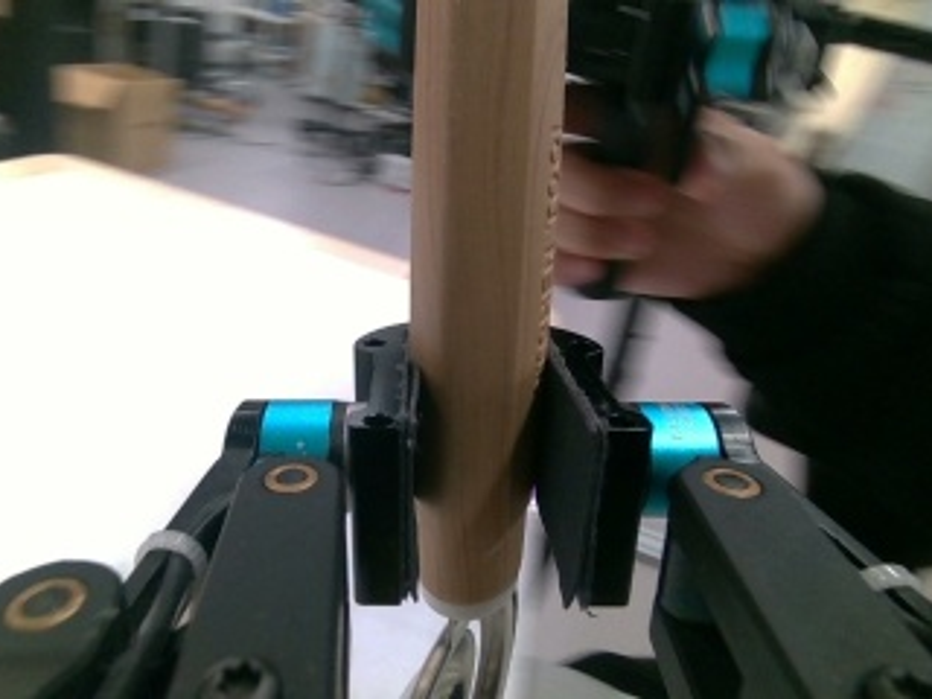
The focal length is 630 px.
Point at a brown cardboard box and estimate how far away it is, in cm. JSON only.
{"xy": [117, 97], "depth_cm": 231.5}
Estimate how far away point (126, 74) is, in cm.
246.7
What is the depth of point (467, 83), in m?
0.077
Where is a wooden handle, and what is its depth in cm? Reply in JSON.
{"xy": [490, 50], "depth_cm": 7.6}
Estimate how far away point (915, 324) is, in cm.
28.7
